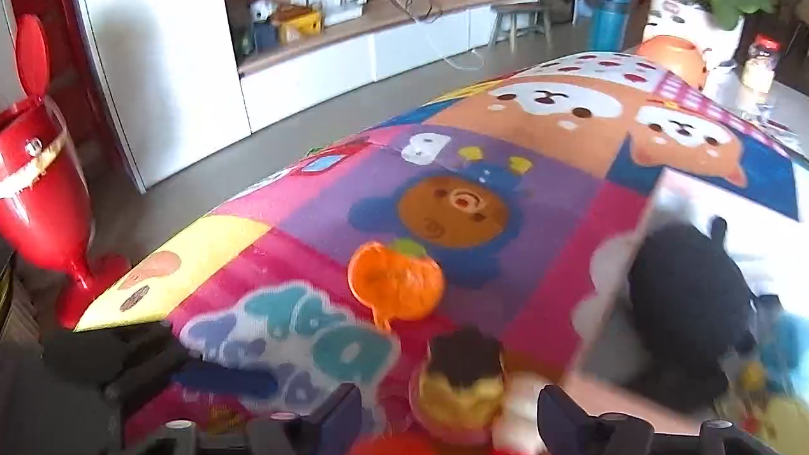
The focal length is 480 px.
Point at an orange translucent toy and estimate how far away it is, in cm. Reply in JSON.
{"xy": [393, 285], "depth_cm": 28.5}
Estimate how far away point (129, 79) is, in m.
1.101
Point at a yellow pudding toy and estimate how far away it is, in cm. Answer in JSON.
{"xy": [461, 386], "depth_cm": 21.8}
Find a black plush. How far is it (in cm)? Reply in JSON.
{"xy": [685, 297], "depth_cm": 23.5}
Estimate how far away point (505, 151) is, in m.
0.417
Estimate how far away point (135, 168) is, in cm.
126.6
